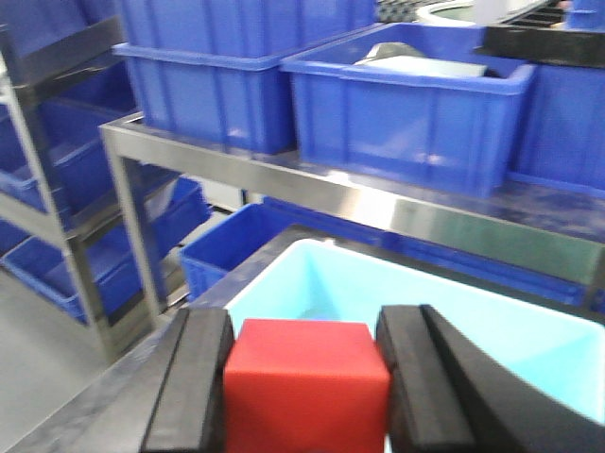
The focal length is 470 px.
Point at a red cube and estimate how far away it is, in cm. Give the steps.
Location: (307, 381)
Edges: (224, 385), (388, 385)
Size in the image = 388 − 224 = 164 px
True size ≈ 3.3 cm
Depth = focal length × true size ÷ size in the image = 470 × 3.3 ÷ 164 = 9.5 cm
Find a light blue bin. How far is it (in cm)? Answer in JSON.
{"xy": [318, 280], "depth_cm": 52.2}
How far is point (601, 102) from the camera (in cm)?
64.2
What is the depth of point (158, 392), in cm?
8.4
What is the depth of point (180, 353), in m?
0.095
